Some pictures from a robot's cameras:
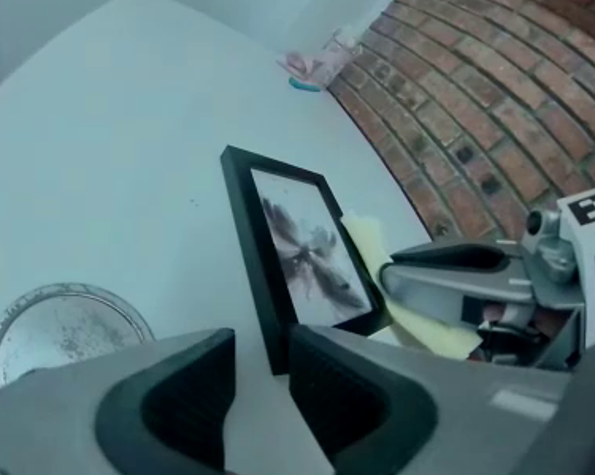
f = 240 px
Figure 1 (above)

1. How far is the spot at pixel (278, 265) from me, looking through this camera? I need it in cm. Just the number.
13.6
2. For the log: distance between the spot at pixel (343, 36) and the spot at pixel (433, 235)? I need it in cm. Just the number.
52.8
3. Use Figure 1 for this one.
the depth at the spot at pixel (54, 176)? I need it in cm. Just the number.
7.8
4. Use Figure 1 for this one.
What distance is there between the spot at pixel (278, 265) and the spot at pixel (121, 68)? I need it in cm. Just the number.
21.4
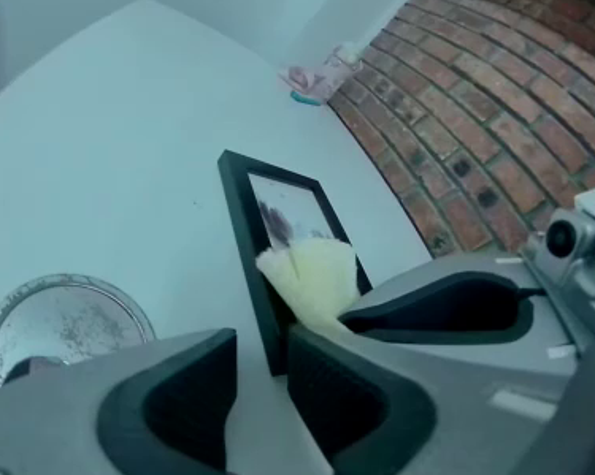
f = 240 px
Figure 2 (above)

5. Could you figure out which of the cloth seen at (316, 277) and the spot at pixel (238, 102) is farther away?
spot at pixel (238, 102)
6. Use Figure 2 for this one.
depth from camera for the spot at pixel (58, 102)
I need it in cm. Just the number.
9.3
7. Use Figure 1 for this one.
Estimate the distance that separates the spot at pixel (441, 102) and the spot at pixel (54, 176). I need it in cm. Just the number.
62.8
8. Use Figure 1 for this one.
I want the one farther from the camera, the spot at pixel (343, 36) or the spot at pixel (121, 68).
spot at pixel (343, 36)
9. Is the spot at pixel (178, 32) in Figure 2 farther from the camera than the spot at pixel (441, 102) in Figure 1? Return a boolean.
False
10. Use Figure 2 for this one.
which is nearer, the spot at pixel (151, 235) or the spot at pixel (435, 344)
spot at pixel (435, 344)
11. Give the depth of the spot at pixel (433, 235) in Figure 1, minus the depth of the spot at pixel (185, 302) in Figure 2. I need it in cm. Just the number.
35.2
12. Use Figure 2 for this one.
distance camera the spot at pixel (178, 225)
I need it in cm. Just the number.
11.9
